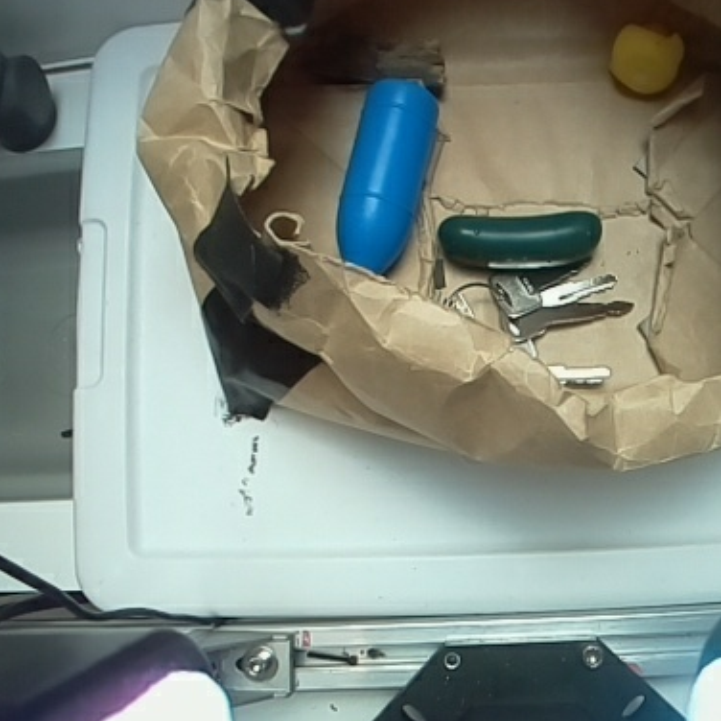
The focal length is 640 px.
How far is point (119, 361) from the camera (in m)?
0.292
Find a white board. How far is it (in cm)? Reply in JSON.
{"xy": [488, 522], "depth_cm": 28.2}
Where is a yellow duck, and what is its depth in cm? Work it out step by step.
Location: (645, 60)
Opposite edges: (641, 96), (650, 27)
Apparent size = √((650 − 641)² + (96 − 27)²) = 70 px
Actual size ≈ 2.9 cm
Depth = focal length × actual size ÷ apparent size = 640 × 2.9 ÷ 70 = 26.5 cm
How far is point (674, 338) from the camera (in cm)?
28.7
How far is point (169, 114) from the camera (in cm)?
20.3
